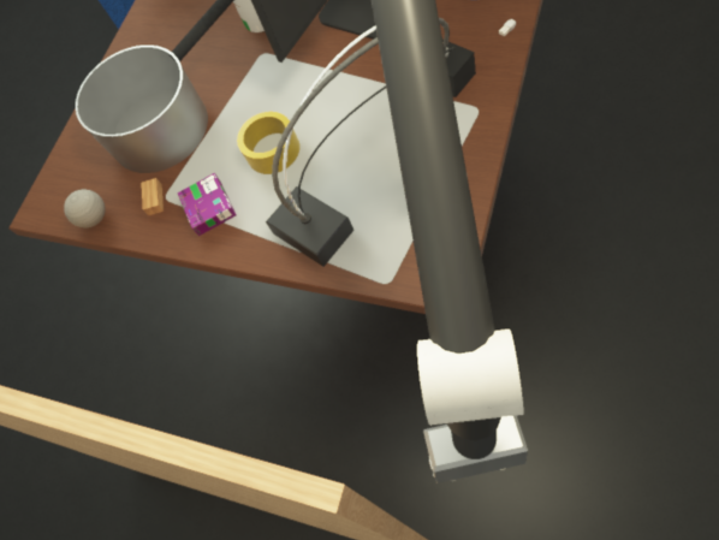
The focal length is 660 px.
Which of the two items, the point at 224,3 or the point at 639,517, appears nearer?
the point at 224,3

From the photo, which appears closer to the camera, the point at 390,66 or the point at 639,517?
the point at 390,66

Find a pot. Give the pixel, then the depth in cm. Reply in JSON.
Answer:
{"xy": [143, 96], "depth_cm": 128.7}

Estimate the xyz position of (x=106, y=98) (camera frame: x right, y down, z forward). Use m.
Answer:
(-0.472, -0.321, 1.232)

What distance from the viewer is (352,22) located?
1.251m

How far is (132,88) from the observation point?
126.1 cm

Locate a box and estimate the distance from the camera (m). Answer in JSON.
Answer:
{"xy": [206, 205], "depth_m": 1.110}

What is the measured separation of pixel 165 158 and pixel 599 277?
1.123 meters

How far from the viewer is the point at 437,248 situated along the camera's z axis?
1.576ft

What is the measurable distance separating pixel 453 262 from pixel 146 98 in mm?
999

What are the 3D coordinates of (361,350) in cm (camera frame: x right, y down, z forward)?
(0.5, 21.4, 175.9)

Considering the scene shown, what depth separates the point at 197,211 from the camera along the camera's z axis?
43.61 inches

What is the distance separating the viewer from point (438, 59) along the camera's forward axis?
0.492m

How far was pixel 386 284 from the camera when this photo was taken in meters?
1.006

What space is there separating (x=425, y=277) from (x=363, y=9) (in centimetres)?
92.0

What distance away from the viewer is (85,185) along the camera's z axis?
1.225 meters

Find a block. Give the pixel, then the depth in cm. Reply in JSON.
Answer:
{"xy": [152, 196], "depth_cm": 115.3}

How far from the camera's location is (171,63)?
1200 millimetres

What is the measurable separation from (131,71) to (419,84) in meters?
0.913
